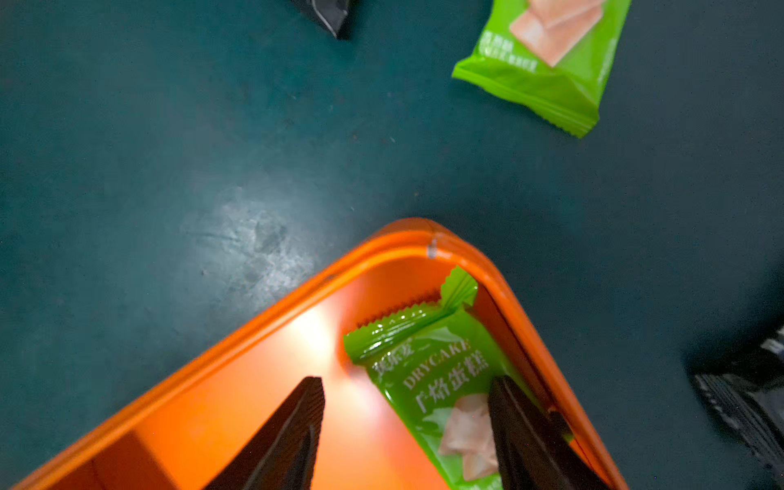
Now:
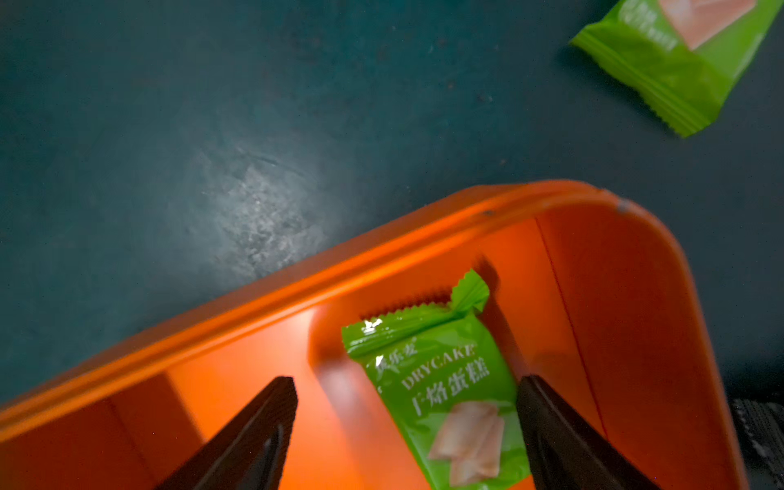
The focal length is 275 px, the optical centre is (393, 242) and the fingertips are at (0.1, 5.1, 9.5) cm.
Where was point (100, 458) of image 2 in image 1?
out of view
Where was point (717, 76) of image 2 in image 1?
[585, 83]
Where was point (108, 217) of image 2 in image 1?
[76, 312]
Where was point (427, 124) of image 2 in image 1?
[341, 174]
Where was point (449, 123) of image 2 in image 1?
[361, 170]
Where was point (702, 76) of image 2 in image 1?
[572, 85]
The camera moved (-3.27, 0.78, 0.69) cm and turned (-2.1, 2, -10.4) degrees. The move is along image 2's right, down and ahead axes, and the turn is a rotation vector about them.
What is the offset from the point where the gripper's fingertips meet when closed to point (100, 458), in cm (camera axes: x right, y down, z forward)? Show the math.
Match in image 1: out of view, so can't triangulate
Estimated depth ≈ 10.0 cm
Right of the camera ≈ -10.7 cm
Down from the camera ≈ 7.3 cm
From the fingertips = (right, down, depth) - fingertips = (-10.7, 7.3, 10.0) - (0.1, 5.1, 9.5) = (-10.8, 2.2, 0.5) cm
Between the fingers? no
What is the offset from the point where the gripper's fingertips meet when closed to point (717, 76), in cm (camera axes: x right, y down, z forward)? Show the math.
Match in image 1: (585, 83)
Lens distortion: small
Without the rotation = (585, 83) rotated by (2.1, -2, 10.4) degrees = (601, 110)
Parallax in x = 601 - 717 = -116 px
Pixels from centre = 601 - 393 = 208 px
Depth = (focal length × move right - pixels from centre × move ahead) / parallax = (275 × (-3.27) - 208 × 0.69) / (-116) = (-899.25 - 143.52) / (-116) = -1042.77 / (-116) = 9.0 cm
Right of the camera ≈ 10.6 cm
Down from the camera ≈ -5.1 cm
From the fingertips = (right, down, depth) - fingertips = (10.6, -5.1, 9.0) - (0.1, 5.1, 9.5) = (10.5, -10.2, -0.5) cm
Between the fingers? no
